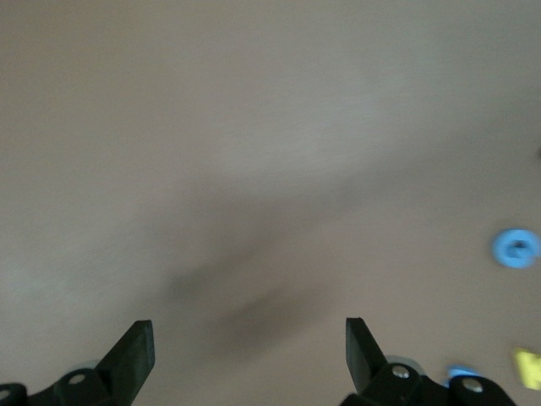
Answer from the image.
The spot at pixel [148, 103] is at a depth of 27 cm.
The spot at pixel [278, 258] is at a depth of 28 cm.
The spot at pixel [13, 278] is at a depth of 29 cm.
